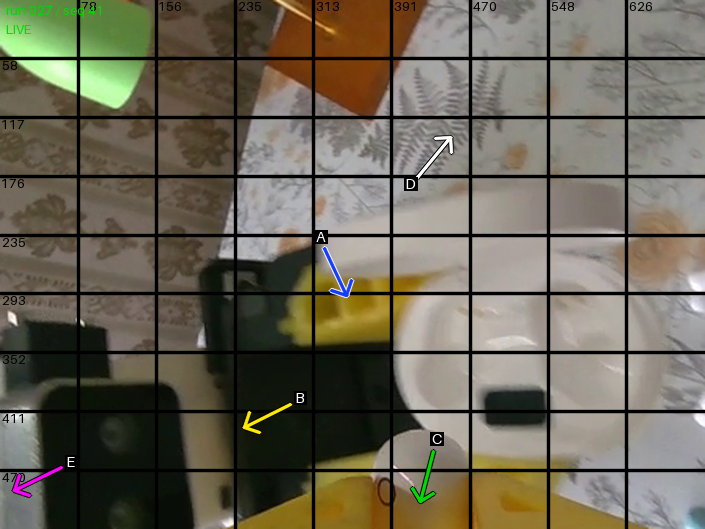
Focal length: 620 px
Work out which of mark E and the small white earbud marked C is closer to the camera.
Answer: The small white earbud marked C.
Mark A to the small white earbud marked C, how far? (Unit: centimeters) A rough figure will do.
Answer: roughly 7 cm
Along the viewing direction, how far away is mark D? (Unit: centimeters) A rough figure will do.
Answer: Somewhere near 45 cm.
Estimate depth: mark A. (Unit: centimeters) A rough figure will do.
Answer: Roughly 15 cm from the viewpoint.
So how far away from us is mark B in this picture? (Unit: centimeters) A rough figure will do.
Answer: Estimated at 17 cm.
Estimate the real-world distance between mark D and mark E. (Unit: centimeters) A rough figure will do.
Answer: roughly 38 cm
